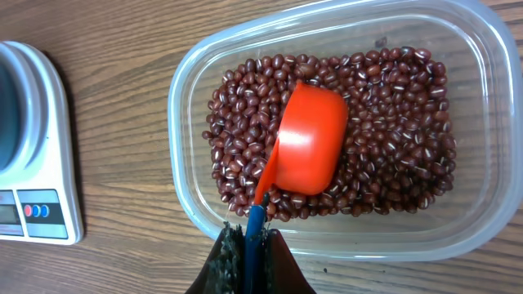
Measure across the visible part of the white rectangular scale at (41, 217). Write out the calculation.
Physical size ≈ 20.1 cm
Edges: (41, 54), (41, 242)
Apparent size = 242 - 54 = 188 px
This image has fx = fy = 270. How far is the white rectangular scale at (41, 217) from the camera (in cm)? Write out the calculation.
Depth = focal length × physical size / apparent size = 270 × 20.1 / 188 = 28.9 cm
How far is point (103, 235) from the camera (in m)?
0.276
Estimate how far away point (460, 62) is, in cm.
15.9
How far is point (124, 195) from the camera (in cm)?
26.3
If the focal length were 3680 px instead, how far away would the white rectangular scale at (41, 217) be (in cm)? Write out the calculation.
Depth = focal length × physical size / apparent size = 3680 × 20.1 / 188 = 393.4 cm
